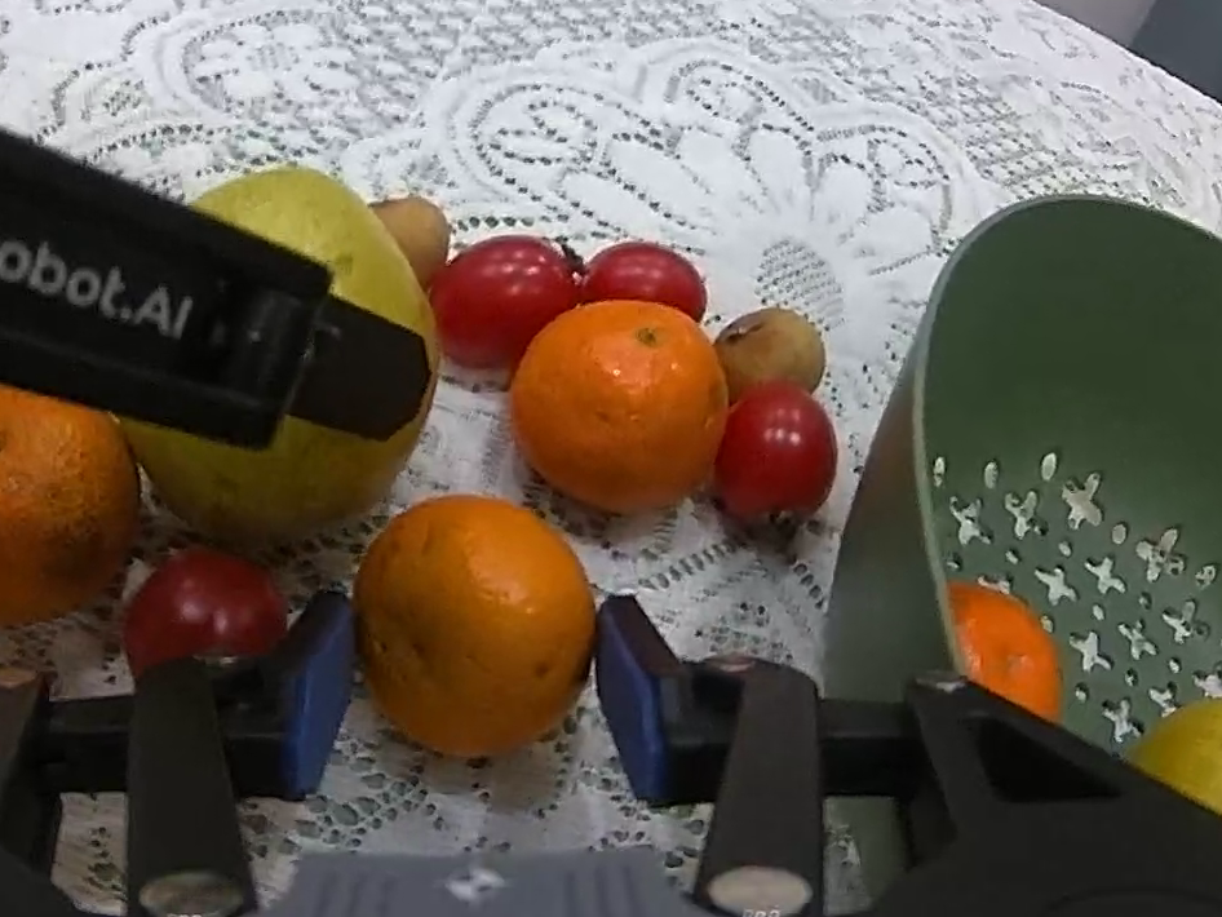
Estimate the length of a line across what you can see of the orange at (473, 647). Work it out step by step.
True size ≈ 4.3 cm
Endpoints: (473, 495), (473, 756)
Size in pixels = 756 - 495 = 261 px
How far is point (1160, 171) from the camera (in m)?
0.362
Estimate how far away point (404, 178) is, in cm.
26.7
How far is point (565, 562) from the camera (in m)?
0.152
